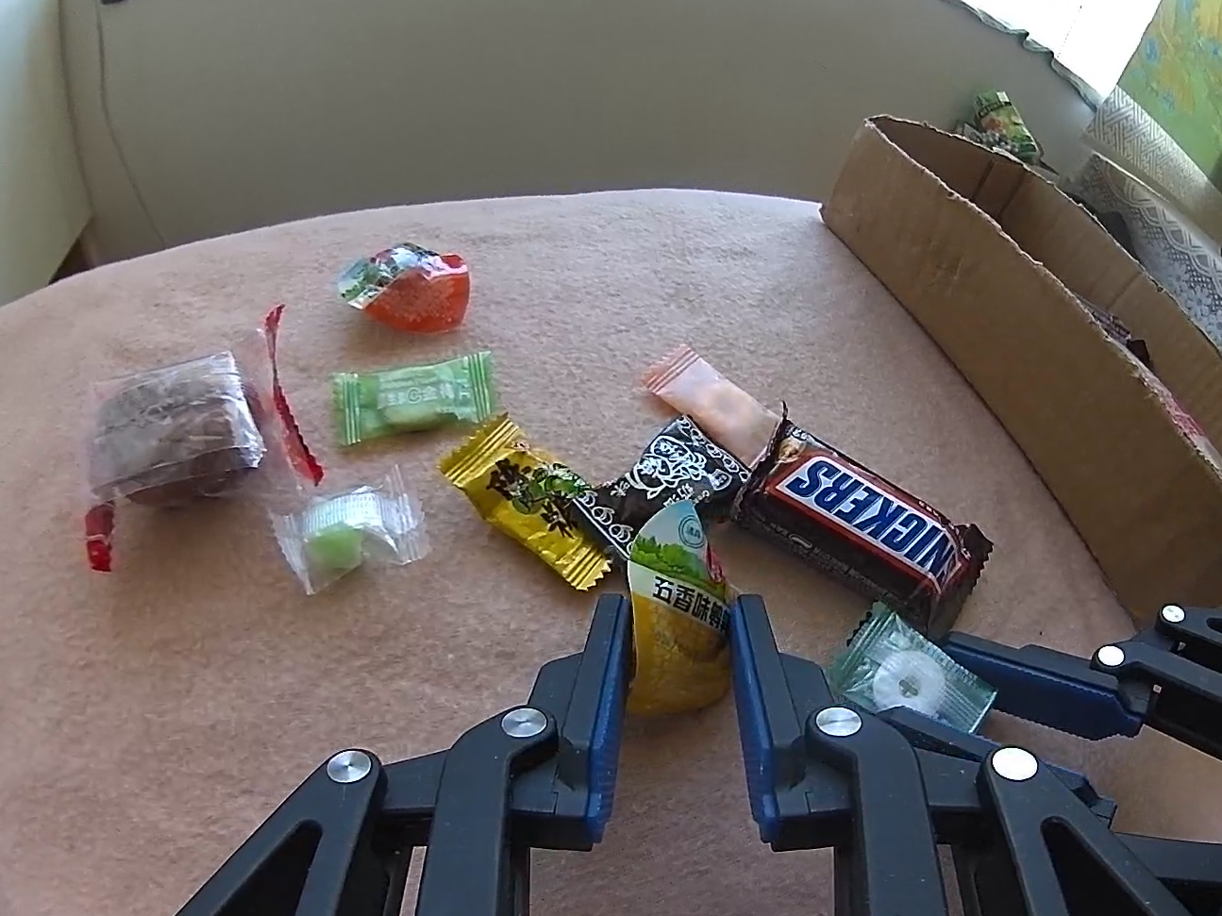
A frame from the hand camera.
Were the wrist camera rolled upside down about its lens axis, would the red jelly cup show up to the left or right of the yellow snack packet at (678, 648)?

Right

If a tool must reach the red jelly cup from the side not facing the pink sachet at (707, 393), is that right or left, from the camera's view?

Left

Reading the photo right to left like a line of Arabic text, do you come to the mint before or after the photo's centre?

Before

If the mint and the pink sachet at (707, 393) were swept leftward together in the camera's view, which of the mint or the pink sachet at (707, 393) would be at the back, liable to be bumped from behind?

The mint

